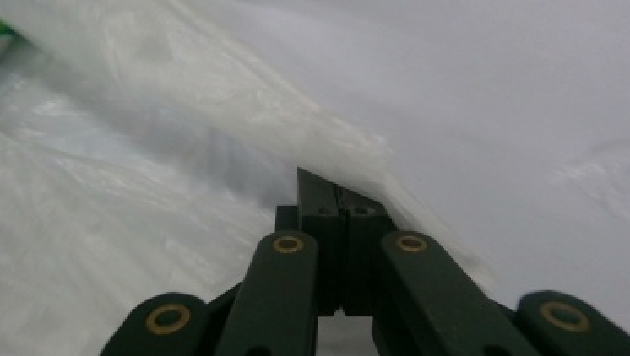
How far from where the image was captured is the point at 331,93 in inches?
4.86

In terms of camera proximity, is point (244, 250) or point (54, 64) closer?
point (244, 250)

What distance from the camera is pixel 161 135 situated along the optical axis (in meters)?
0.113

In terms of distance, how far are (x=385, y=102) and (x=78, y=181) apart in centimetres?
10.0

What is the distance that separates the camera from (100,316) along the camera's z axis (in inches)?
3.81

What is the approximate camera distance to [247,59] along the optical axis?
5.10 inches

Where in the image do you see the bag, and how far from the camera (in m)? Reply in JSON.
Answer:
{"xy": [76, 210], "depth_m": 0.107}

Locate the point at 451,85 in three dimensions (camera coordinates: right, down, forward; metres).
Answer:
(0.044, -0.030, 0.119)

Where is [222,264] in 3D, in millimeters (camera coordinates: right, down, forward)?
(-24, 23, 96)

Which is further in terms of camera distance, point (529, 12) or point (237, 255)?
point (529, 12)

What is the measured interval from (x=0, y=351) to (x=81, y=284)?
26mm

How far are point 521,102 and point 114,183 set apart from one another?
0.127 metres

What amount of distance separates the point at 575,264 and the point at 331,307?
69mm

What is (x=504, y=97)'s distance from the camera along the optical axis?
0.380 ft

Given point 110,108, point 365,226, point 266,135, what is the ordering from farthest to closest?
point 110,108, point 266,135, point 365,226

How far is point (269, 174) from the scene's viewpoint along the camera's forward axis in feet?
0.337

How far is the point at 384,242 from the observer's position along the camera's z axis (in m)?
0.072

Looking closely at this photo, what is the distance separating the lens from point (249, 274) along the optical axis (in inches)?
2.45
